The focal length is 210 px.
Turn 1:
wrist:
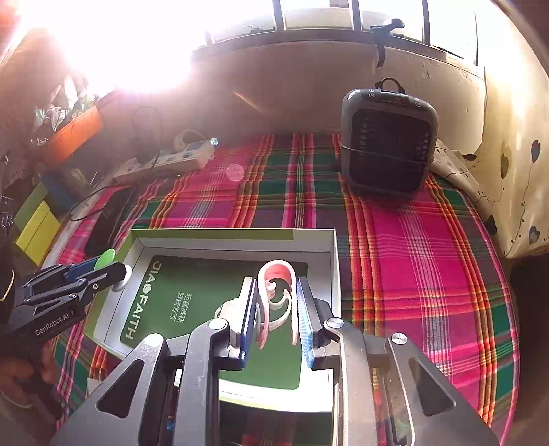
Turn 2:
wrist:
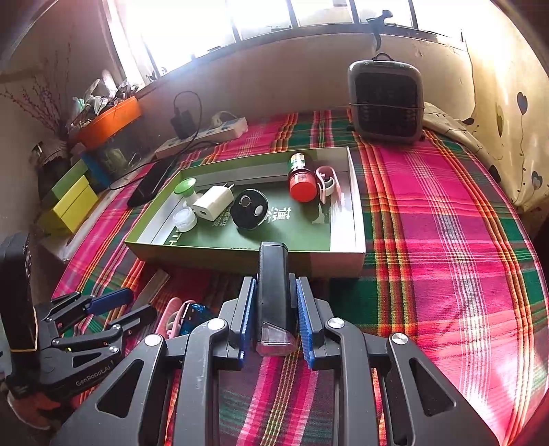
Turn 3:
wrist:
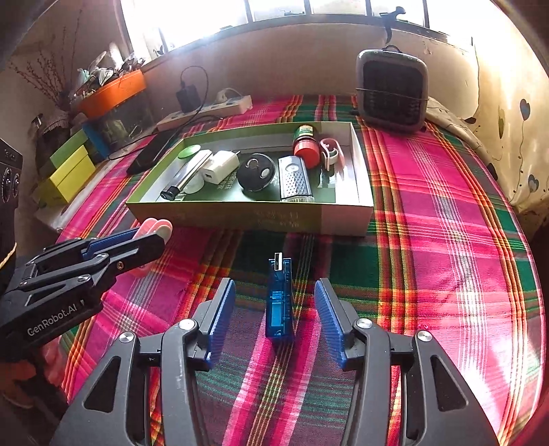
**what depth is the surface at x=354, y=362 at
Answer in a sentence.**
The range from the camera to the surface at x=354, y=362 is 0.061 m.

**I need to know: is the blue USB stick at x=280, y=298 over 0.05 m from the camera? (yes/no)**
yes

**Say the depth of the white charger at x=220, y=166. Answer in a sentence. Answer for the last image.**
The white charger at x=220, y=166 is at a depth of 0.226 m.

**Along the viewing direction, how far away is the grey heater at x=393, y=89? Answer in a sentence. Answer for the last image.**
The camera sees the grey heater at x=393, y=89 at a depth of 0.225 m.

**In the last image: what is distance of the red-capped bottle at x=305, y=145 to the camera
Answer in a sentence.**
The red-capped bottle at x=305, y=145 sits 0.206 m from the camera.

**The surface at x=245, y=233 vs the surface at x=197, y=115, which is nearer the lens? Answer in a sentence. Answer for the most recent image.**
Of the surface at x=197, y=115 and the surface at x=245, y=233, the one nearer the lens is the surface at x=245, y=233.

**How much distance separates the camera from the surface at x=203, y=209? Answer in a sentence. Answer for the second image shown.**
From where the picture was taken, the surface at x=203, y=209 is about 0.229 m away.

